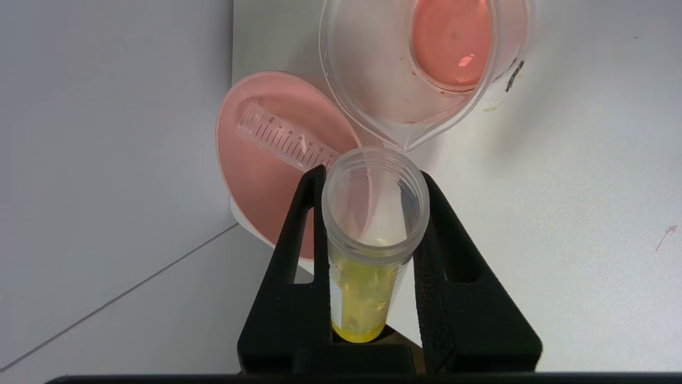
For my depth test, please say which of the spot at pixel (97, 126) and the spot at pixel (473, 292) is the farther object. The spot at pixel (97, 126), by depth.
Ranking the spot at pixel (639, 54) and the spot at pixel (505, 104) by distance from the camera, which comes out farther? The spot at pixel (505, 104) is more distant.
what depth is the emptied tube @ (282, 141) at Close to 27.2 cm.
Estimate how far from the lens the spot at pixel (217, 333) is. Approximately 55.8 cm.
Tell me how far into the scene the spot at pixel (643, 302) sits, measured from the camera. Maybe 23.0 cm.
